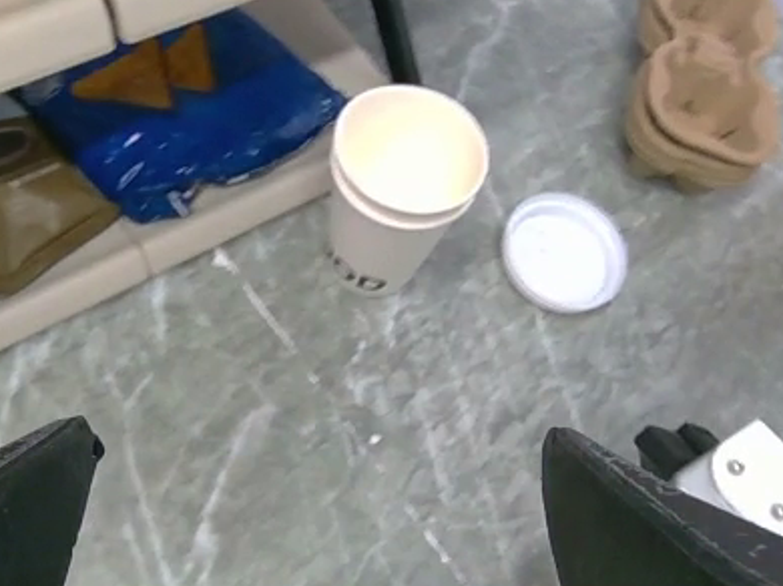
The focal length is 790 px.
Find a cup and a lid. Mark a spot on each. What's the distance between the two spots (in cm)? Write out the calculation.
Cup: at (412, 151), depth ≈ 46.0 cm
Lid: at (563, 247), depth ≈ 57.4 cm
Difference in the image plane ≈ 12.7 cm
Depth difference = 57.4 - 46.0 = 11.4 cm
Total distance = sqrt(difference in the image plane^2 + depth difference^2) = sqrt(12.7^2 + 11.4^2) = 17.1 cm
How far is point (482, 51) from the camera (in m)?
0.660
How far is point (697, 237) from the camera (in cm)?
61.5
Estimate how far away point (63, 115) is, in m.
0.500
